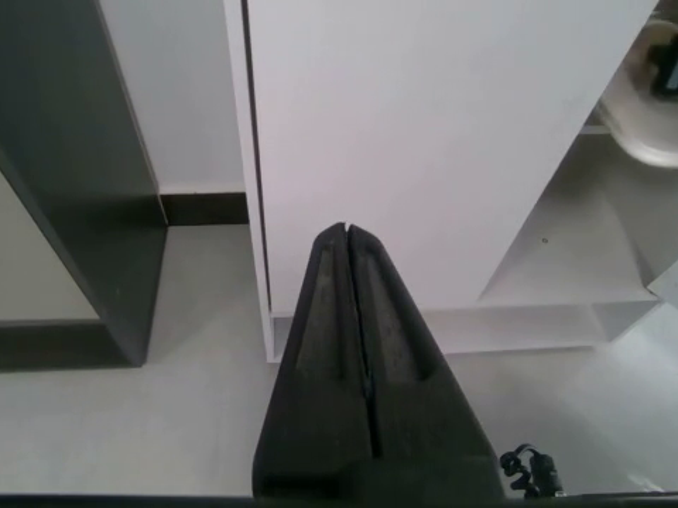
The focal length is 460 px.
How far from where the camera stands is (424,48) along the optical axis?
0.282 m

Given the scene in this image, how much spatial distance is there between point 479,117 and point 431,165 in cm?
4.9

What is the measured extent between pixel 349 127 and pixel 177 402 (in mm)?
418

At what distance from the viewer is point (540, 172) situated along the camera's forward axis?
0.373m

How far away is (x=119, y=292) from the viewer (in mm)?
505

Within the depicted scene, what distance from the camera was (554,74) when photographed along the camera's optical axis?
30.6 centimetres

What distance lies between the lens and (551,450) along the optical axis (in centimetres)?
57.2

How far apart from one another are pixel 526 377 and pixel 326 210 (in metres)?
0.396

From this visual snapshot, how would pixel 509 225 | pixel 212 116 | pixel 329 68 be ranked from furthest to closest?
pixel 212 116 > pixel 509 225 > pixel 329 68

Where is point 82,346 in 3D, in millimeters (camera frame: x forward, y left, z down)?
(543, 313, 113)

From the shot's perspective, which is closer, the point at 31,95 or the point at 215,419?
the point at 31,95

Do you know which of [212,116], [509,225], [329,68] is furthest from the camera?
[212,116]

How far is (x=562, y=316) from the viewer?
63.1 cm

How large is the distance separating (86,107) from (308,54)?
0.280 m

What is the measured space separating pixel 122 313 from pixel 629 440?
62.8cm

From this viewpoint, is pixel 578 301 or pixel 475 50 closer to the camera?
pixel 475 50

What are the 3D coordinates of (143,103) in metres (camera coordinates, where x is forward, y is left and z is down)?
(0.560, 0.243, -0.186)

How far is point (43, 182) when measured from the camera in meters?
0.358

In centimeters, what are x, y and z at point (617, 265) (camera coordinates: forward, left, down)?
(55.7, -32.4, 1.4)

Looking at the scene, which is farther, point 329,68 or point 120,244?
point 120,244

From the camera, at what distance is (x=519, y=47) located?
28.8 cm

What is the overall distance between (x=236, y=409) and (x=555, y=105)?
467 mm

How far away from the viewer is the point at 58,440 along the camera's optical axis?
0.522 meters
